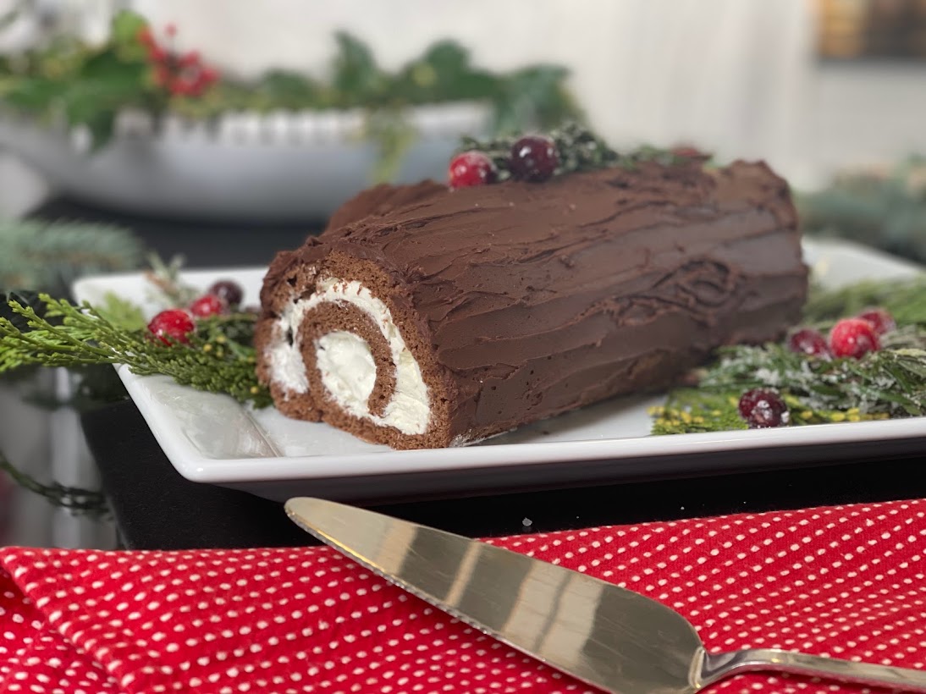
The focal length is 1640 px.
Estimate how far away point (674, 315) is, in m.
0.678
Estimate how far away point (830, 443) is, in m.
0.578
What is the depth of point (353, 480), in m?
0.541
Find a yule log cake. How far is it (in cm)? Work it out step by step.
Location: (526, 289)
Opposite edges: (259, 348), (796, 229)
Size in the image = √((796 − 259)² + (348 − 229)²) = 550 px
Real size ≈ 21.5 cm
Distance from the camera = focal length × real size ÷ size in the image = 1640 × 21.5 ÷ 550 = 64.1 cm
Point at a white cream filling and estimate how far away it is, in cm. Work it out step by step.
Location: (351, 359)
Opposite edges: (286, 309), (429, 418)
Size in the image = √((429 − 286)² + (418 − 309)²) = 180 px
Real size ≈ 6.8 cm
Distance from the camera = focal length × real size ÷ size in the image = 1640 × 6.8 ÷ 180 = 62.0 cm
